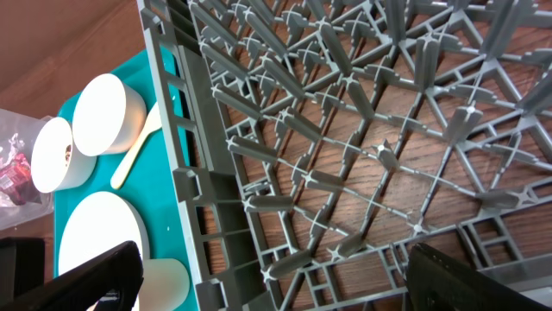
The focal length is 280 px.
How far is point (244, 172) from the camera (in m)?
0.325
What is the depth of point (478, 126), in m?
0.221
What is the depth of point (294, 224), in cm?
29.1
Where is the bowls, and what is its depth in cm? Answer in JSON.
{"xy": [109, 112], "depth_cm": 38.8}
